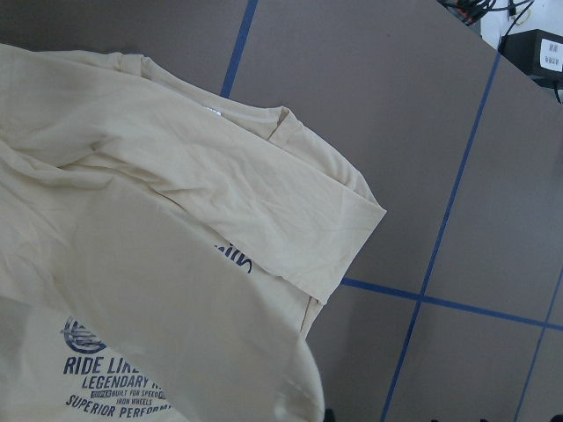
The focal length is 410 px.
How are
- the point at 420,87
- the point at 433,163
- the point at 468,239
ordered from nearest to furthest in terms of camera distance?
the point at 420,87 → the point at 433,163 → the point at 468,239

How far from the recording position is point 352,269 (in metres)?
0.560

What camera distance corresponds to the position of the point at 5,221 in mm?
350

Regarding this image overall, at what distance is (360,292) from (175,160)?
0.317m

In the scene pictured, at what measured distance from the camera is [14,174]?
0.350 m

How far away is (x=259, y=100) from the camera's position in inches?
17.87

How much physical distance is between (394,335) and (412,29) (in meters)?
0.438

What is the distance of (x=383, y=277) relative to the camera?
0.592m

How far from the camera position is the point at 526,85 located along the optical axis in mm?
685

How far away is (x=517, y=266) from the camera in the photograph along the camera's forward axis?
0.757 m

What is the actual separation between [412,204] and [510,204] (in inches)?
9.52

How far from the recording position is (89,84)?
36.8cm

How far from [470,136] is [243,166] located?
1.270 ft

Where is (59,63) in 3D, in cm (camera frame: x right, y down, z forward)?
(-19.3, -13.0, 35.4)

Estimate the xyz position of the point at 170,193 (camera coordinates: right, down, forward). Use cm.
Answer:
(-11.4, -2.0, 41.6)

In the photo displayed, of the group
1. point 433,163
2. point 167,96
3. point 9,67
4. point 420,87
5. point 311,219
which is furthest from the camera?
point 433,163

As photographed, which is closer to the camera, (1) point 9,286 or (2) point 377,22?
(1) point 9,286

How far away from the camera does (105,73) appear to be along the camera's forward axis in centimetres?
37.2

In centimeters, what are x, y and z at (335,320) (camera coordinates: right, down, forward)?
(7.3, 14.7, 56.1)

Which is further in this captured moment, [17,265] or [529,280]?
[529,280]

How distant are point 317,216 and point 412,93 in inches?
8.76

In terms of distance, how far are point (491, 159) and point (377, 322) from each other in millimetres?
327

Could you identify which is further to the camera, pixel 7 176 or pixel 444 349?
pixel 444 349
